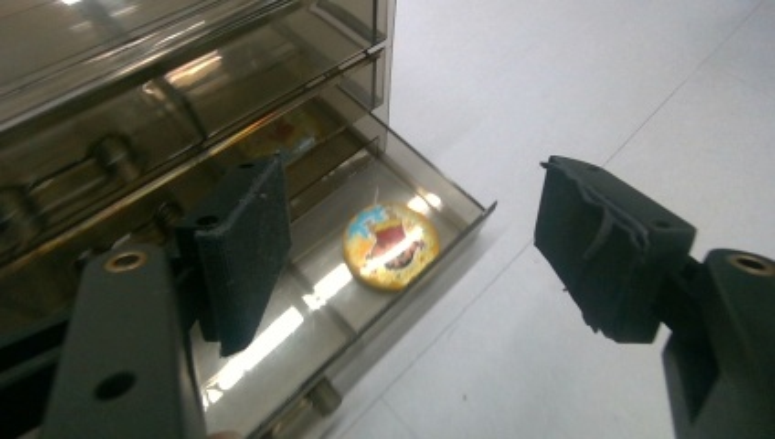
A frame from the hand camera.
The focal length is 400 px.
- Does the round badge surpass 10 cm in width?
- No
